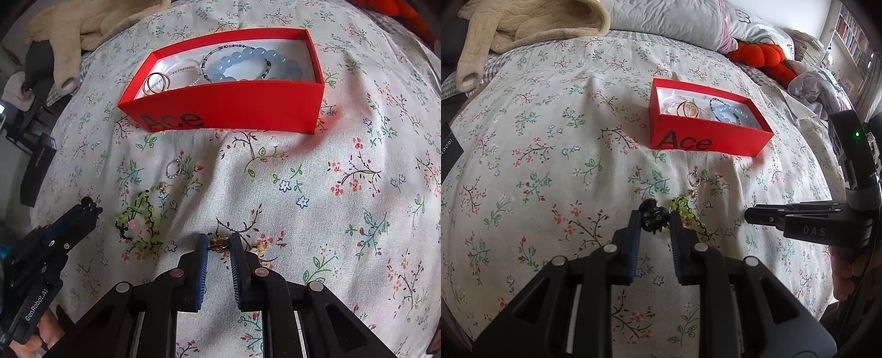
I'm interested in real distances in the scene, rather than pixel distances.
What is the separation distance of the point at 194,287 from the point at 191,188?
0.085 metres

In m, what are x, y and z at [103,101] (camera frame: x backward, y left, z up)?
(-0.258, 0.214, 0.149)

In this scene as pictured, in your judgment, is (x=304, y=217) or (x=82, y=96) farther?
(x=82, y=96)

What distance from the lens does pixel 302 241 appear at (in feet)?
0.364

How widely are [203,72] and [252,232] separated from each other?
13.8 cm

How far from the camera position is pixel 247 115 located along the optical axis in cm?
13.4

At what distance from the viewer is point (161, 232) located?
5.86 inches

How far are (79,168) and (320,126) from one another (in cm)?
32.0

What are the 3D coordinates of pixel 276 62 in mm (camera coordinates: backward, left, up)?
(-122, -47, 100)

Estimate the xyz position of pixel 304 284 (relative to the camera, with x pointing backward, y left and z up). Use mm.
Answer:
(-98, -59, -72)

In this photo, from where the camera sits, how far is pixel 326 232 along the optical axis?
108mm

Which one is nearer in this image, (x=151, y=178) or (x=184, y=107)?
(x=184, y=107)

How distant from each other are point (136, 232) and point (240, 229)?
0.102m

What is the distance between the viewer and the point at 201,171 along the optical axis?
144mm

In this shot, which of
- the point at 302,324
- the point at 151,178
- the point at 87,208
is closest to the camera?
the point at 302,324

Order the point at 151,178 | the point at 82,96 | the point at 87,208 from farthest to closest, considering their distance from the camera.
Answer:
the point at 82,96
the point at 151,178
the point at 87,208

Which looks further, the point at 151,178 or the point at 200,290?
the point at 151,178

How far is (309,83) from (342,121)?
0.064 metres

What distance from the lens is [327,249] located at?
105 millimetres

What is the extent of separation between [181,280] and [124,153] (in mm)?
167

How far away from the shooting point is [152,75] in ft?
0.564

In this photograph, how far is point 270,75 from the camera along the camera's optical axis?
0.122 m

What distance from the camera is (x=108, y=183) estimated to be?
7.35 inches
